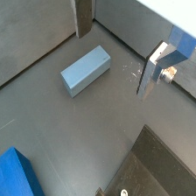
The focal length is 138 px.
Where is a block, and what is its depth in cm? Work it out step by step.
Location: (85, 70)
Opposite edges: (65, 85), (107, 53)
Apparent span = sqrt((107 - 65)^2 + (85 - 53)^2) = 53 px
True span: about 10.2 cm
Depth = focal length * true span / apparent span = 138 * 10.2 / 53 = 26.6 cm
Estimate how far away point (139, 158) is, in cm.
21.3
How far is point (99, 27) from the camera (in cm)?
38.4
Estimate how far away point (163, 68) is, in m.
0.104
